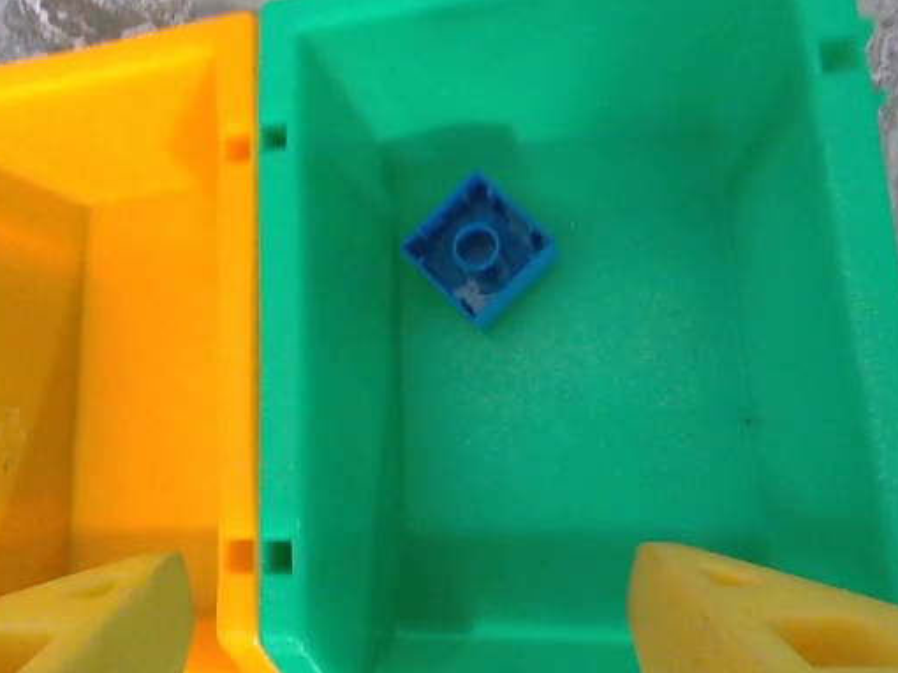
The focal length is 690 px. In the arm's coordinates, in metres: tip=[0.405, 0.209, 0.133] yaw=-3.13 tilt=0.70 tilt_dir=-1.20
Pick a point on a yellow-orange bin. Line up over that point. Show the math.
Yellow-orange bin: pixel (44, 377)
Where the gripper would land: (522, 519)
Gap right in the image: about -0.154 m
Gap up in the image: about 0.047 m
Image right, in the arm's axes = (cos(yaw), sin(yaw)) = (cos(-3.13), sin(-3.13)) = (-1.000, -0.012)
Image up, in the arm's axes = (-sin(yaw), cos(yaw)) = (0.012, -1.000)
Move = gap right * image right + gap up * image up = -0.154 * (-1.000, -0.012) + 0.047 * (0.012, -1.000) = (0.155, -0.045) m
New position = tip + move = (0.405, 0.209) + (0.155, -0.045) = (0.560, 0.164) m
Length of the move = sqrt(0.155^2 + (-0.045)^2) = 0.161 m
Lined up to begin with (within 0.02 m)? 0.161 >= 0.02, so no
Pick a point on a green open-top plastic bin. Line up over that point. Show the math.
Green open-top plastic bin: pixel (703, 383)
Where the gripper would land: (522, 519)
Gap right in the image: about 0.052 m
Gap up in the image: about 0.035 m
Image right, in the arm's axes = (cos(yaw), sin(yaw)) = (cos(-3.13), sin(-3.13)) = (-1.000, -0.012)
Image up, in the arm's axes = (-sin(yaw), cos(yaw)) = (0.012, -1.000)
Move = gap right * image right + gap up * image up = 0.052 * (-1.000, -0.012) + 0.035 * (0.012, -1.000) = (-0.052, -0.036) m
New position = tip + move = (0.405, 0.209) + (-0.052, -0.036) = (0.353, 0.173) m
Length of the move = sqrt((-0.052)^2 + (-0.036)^2) = 0.063 m
Lined up to begin with (within 0.02 m)? 0.063 >= 0.02, so no
